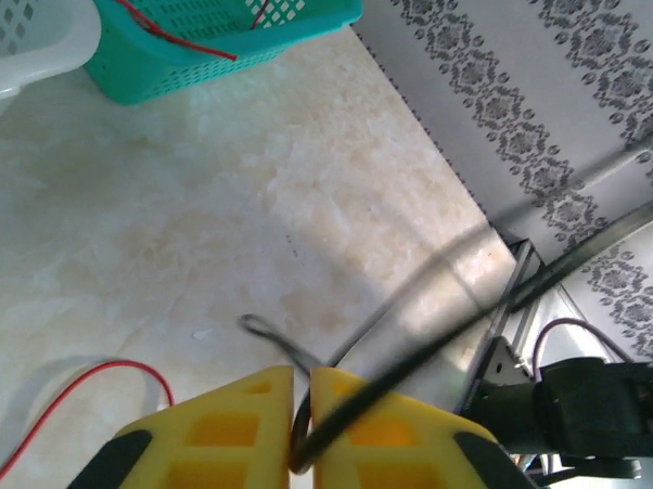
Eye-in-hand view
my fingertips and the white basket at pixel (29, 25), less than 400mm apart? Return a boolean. true
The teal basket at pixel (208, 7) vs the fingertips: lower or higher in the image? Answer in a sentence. The teal basket at pixel (208, 7) is higher in the image.
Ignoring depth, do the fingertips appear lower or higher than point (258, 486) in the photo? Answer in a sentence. In the photo, the fingertips appear higher than point (258, 486).
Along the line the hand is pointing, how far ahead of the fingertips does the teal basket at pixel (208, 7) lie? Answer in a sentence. Along the gripper's pointing direction, the teal basket at pixel (208, 7) lies ahead of the fingertips by 41.3cm.
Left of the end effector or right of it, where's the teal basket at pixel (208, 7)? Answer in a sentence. The side of the gripper that the teal basket at pixel (208, 7) is on is the left.
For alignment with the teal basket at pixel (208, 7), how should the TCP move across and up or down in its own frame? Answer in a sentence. Aligning the claw with the teal basket at pixel (208, 7) in the gripper's frame takes 9.5cm to the left and 8.9cm up.
